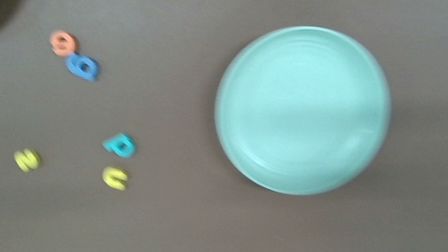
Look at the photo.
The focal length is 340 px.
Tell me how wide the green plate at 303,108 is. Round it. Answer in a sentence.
The width across the green plate at 303,108 works out to 20 centimetres.
